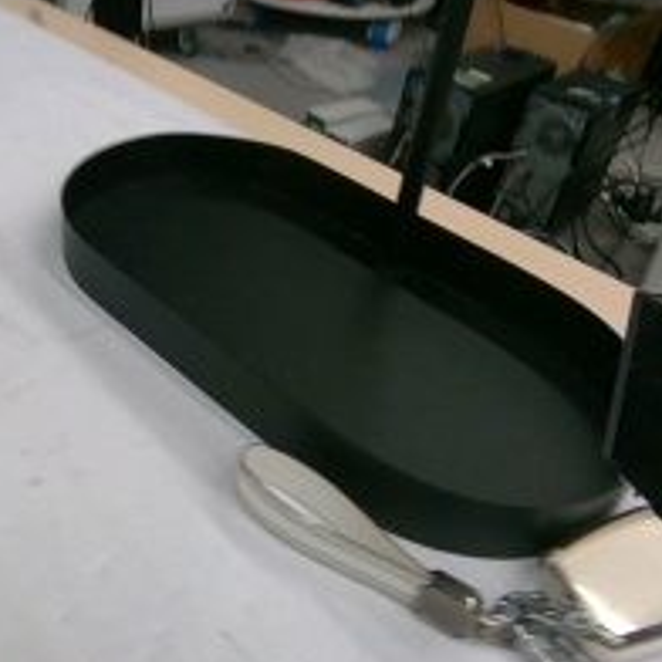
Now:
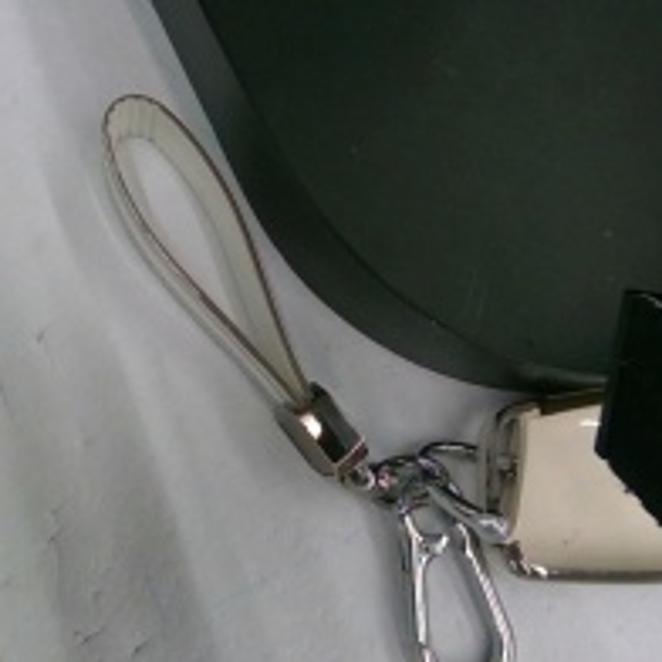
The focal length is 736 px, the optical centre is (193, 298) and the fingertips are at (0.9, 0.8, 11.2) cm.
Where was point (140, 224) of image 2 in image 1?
[285, 511]
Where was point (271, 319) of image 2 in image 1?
[385, 539]
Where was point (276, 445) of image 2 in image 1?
[424, 633]
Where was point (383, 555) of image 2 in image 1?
out of view
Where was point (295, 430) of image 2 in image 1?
[433, 608]
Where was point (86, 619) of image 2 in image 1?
out of view
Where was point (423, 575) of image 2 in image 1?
out of view
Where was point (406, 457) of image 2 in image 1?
[505, 599]
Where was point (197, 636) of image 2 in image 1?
out of view
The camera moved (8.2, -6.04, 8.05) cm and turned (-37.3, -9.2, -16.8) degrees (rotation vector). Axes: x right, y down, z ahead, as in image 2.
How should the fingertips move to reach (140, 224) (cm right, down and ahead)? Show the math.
Same point in image 1: (285, 511)
Lens distortion: small
With the camera's turn undone = (285, 511) rotated by (37.3, 9.2, 16.8) degrees = (419, 57)
Disparity in x = 419 - 140 = 279 px
Pixels from centre = 419 - 193 = 226 px
Depth = (focal length * move right - pixels from centre * move ahead) / disparity = (736 * 8.2 - 226 * 8.05) / 279 = (6035.2 - 1819.3) / 279 = 4215.9 / 279 = 15.1 cm
Right of the camera = (x - centre x) * depth / focal length = (140 - 193) * 15.1 / 736 = -1.1 cm
Down from the camera = (y - centre y) * depth / focal length = (224 - 298) * 15.1 / 736 = -1.5 cm
Offset = (right, down, depth) - fingertips = (-1.1, -1.5, 15.1) - (0.9, 0.8, 11.2) = (-2.0, -2.3, 3.9) cm
Between the fingers? no
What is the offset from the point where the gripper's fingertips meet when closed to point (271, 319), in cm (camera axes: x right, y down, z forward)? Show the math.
Same point in image 1: (385, 539)
Lens distortion: small
With the camera's turn undone = (385, 539) rotated by (37.3, 9.2, 16.8) degrees = (506, 115)
Disparity in x = 506 - 271 = 235 px
Pixels from centre = 506 - 193 = 313 px
Depth = (focal length * move right - pixels from centre * move ahead) / disparity = (736 * 8.2 - 313 * 8.05) / 235 = (6035.2 - 2519.65) / 235 = 3515.55 / 235 = 15.0 cm
Right of the camera = (x - centre x) * depth / focal length = (271 - 193) * 15.0 / 736 = 1.6 cm
Down from the camera = (y - centre y) * depth / focal length = (319 - 298) * 15.0 / 736 = 0.4 cm
Offset = (right, down, depth) - fingertips = (1.6, 0.4, 15.0) - (0.9, 0.8, 11.2) = (0.7, -0.4, 3.8) cm
Between the fingers? no
